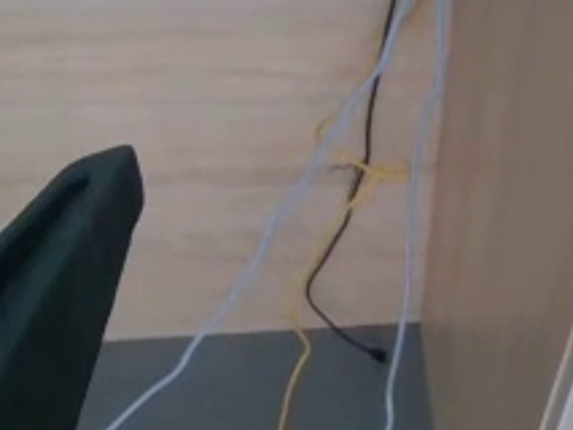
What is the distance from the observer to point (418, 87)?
0.95 meters

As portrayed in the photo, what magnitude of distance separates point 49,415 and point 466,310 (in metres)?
0.78

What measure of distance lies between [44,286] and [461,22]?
2.479ft

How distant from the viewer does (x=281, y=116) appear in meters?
0.99

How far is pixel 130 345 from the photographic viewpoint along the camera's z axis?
4.167 feet

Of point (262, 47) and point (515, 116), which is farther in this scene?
point (262, 47)

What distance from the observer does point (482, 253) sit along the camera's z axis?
766mm

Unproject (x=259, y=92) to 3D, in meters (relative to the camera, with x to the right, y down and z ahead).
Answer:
(-0.026, -0.131, 0.975)

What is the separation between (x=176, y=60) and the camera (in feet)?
3.11

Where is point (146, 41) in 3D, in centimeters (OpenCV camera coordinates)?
(-13.9, -17.6, 93.3)

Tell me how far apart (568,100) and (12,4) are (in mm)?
608

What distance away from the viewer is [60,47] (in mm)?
944

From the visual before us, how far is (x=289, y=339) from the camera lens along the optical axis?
1.25 m

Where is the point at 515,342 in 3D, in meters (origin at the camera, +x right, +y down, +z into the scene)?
(0.176, 0.100, 0.662)

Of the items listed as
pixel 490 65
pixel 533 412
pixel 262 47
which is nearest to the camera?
pixel 533 412

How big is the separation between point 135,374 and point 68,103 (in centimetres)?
42.0

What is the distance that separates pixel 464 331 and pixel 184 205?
0.40m

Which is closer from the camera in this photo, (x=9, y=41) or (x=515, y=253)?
(x=515, y=253)

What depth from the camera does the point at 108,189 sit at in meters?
0.12

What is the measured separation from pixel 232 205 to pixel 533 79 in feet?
1.89

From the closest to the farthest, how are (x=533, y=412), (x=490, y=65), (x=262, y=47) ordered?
(x=533, y=412), (x=490, y=65), (x=262, y=47)

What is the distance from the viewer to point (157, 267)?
1187 millimetres

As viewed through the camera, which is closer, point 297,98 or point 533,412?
point 533,412
